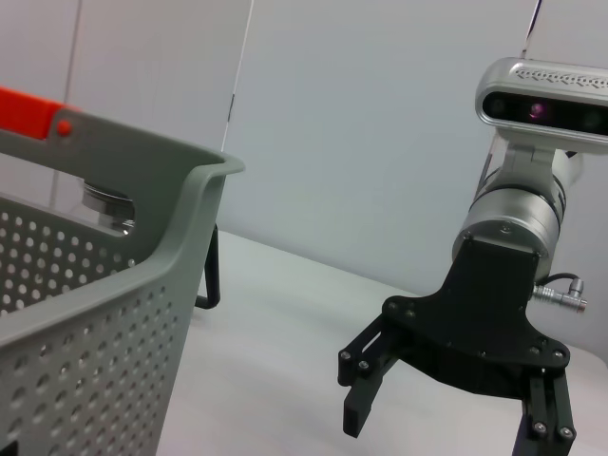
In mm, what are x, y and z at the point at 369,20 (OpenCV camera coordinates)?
(99, -293, 808)

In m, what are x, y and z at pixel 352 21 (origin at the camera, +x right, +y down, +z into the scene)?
(0.078, -0.295, 0.815)

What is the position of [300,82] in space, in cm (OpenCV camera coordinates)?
(0.5, -22.0, 85.1)

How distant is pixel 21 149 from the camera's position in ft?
1.131

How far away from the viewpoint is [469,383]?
0.302m

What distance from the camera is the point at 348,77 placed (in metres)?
0.829

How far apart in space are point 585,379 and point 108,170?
1.896 ft

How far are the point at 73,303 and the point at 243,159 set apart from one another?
2.421ft

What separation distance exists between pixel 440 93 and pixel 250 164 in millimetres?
299

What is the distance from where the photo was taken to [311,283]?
75.3 cm

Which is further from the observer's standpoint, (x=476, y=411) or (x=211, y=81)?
(x=211, y=81)

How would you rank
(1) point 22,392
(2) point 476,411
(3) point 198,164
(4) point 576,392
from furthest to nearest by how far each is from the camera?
(4) point 576,392
(2) point 476,411
(3) point 198,164
(1) point 22,392

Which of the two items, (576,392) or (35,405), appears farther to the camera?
(576,392)

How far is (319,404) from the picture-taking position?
461 millimetres

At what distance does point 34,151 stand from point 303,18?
58.1 cm

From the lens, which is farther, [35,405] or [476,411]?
[476,411]

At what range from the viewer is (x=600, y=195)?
0.749 meters

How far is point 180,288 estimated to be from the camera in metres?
0.262

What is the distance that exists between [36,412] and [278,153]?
72.0 centimetres

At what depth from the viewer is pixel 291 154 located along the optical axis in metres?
0.872

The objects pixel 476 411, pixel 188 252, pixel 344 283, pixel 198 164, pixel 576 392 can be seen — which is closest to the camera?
pixel 188 252

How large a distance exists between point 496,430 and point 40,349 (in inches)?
16.63

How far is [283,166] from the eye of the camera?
2.883 feet
